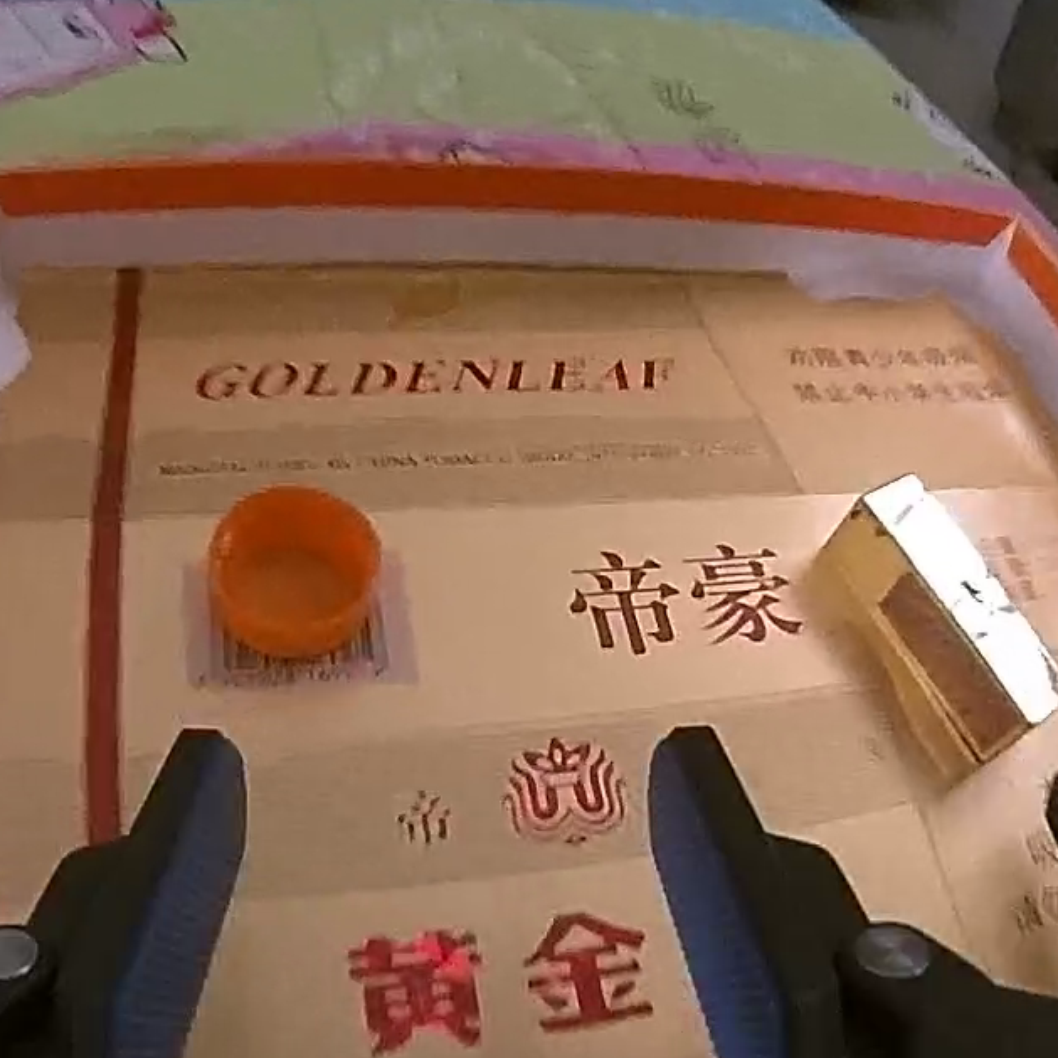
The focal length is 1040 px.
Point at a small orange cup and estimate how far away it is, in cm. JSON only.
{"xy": [293, 559], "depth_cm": 18.6}
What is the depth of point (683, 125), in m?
0.35
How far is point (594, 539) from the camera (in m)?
0.21
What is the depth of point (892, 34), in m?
1.94
